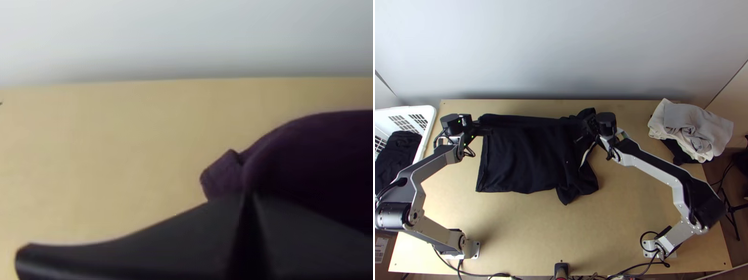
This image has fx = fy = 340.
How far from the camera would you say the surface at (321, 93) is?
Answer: 29.0 centimetres
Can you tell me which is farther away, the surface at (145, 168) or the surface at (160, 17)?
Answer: the surface at (160, 17)
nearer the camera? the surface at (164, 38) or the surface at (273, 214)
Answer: the surface at (273, 214)
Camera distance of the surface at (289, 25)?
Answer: 38.2 centimetres
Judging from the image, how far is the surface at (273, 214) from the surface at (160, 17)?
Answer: 36.7 centimetres
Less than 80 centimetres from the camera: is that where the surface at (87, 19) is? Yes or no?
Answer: yes
